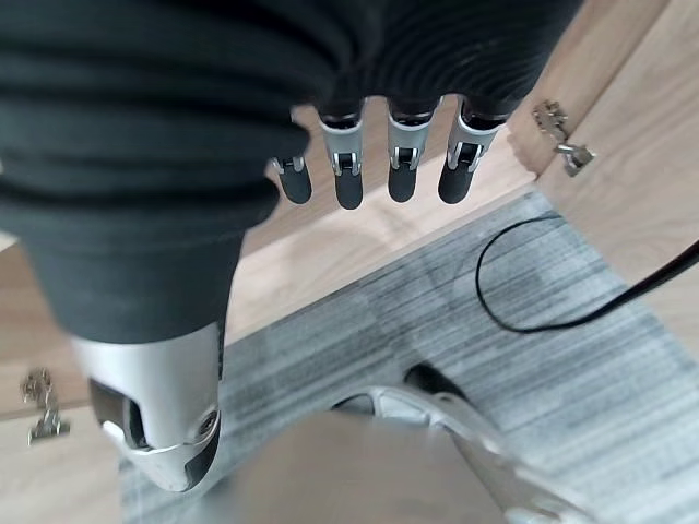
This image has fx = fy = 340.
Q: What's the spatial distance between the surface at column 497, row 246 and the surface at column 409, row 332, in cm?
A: 21.9
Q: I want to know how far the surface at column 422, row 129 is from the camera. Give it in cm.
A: 13.4
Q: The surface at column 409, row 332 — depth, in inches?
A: 23.9
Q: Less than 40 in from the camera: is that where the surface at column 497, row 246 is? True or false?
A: true
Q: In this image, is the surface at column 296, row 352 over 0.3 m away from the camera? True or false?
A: true
